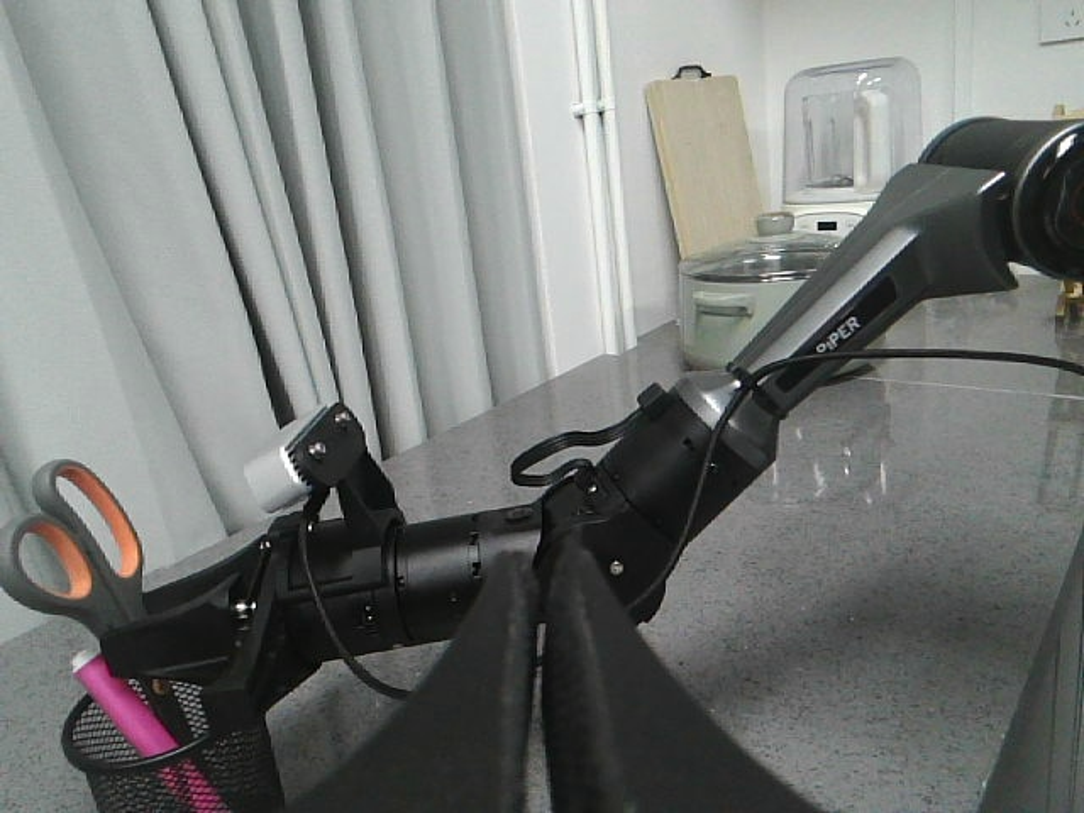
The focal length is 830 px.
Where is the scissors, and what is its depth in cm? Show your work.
Location: (104, 597)
Opposite edges: (23, 516), (141, 585)
Size in the image = sqrt((141 - 23)**2 + (585 - 516)**2) = 137 px
Physical size ~ 6.3 cm
Depth = focal length * physical size / size in the image = 830 * 6.3 / 137 = 38.2 cm
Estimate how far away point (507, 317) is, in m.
1.074
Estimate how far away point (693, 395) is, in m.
0.366
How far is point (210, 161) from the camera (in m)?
0.751
